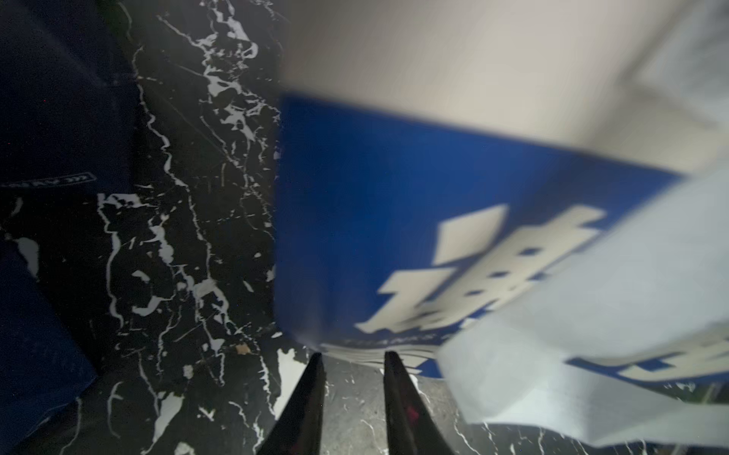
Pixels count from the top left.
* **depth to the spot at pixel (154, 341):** 16.0 centimetres
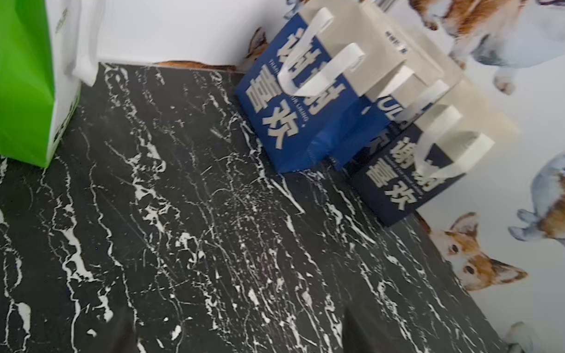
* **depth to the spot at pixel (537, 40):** 65.4 centimetres
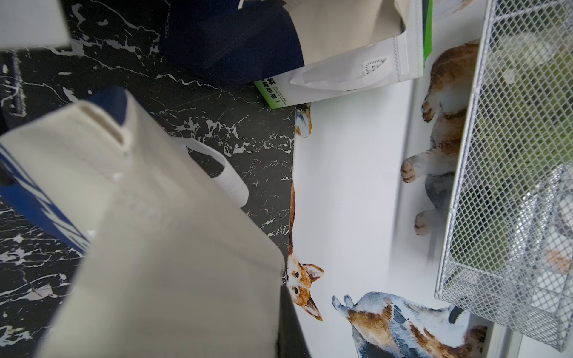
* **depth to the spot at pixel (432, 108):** 35.0 centimetres
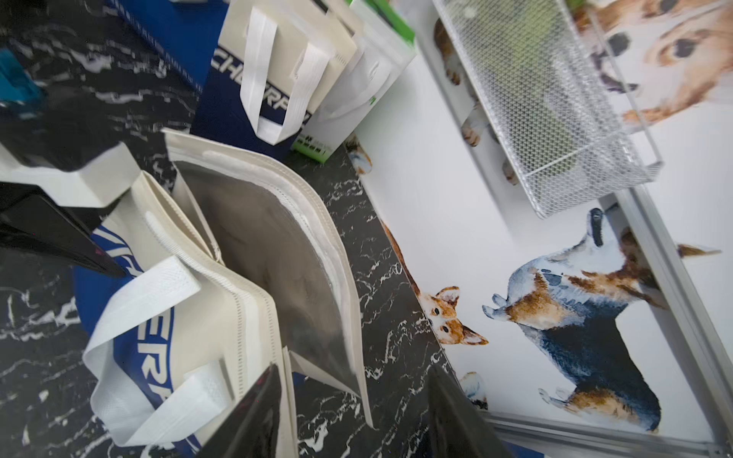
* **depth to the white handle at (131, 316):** 14.3 centimetres
